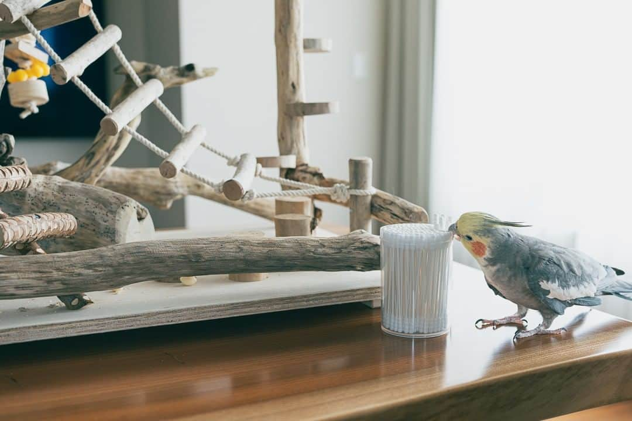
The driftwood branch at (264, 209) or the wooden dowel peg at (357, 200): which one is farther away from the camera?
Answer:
The driftwood branch.
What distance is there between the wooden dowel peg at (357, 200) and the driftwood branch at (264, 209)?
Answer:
About 7.0 inches.
